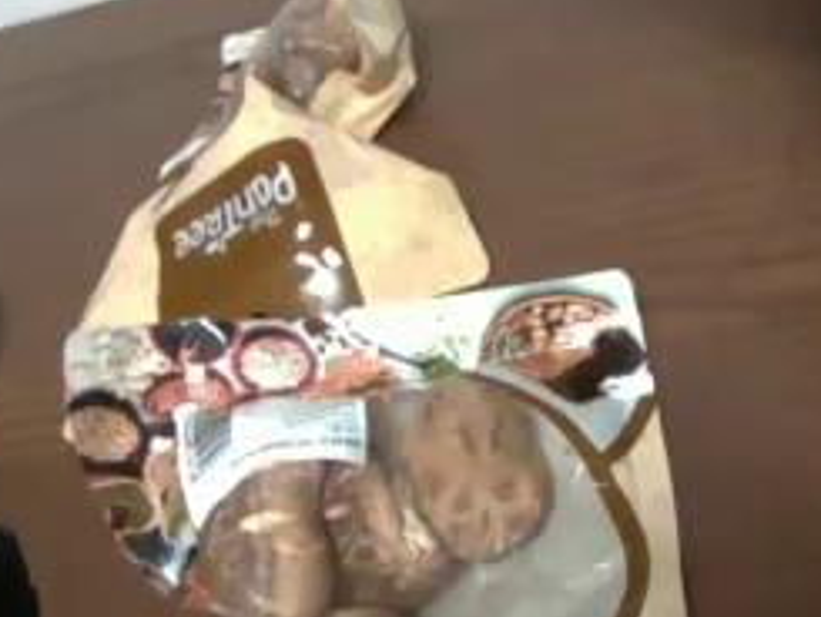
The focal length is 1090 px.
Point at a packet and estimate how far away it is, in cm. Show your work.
Position in the image: (400, 497)
Opposite edges: (151, 578), (675, 535)
Apparent size = sqrt((675 - 151)**2 + (578 - 535)**2) = 526 px
Actual size ~ 12.8 cm
Distance from the camera = focal length * actual size / apparent size = 1090 * 12.8 / 526 = 26.5 cm
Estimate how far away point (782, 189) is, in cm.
36.8
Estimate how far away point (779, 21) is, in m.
0.450
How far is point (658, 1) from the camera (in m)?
0.486
